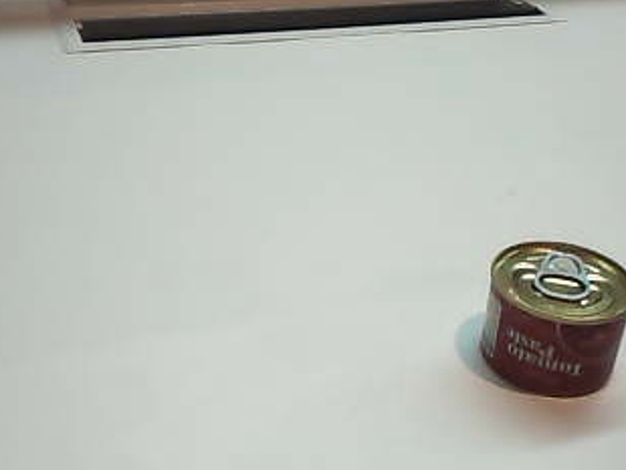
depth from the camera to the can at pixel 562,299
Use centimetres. Roughly 33.8 centimetres.
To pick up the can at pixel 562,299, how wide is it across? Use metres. The can at pixel 562,299: about 0.049 metres.
